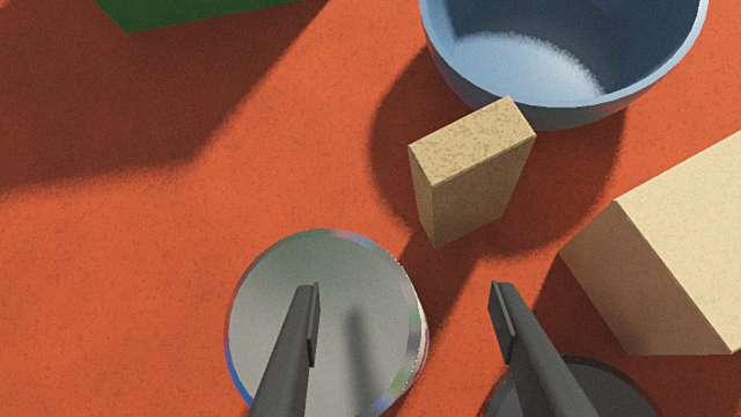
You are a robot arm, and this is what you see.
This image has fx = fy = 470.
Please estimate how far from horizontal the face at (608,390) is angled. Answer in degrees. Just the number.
0

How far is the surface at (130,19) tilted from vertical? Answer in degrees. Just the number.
0

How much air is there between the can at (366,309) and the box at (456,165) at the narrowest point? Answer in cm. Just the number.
2.9

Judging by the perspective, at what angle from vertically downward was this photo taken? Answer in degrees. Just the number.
19

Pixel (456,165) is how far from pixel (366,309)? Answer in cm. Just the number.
6.4

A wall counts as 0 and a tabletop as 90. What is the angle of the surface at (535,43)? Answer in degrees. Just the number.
90

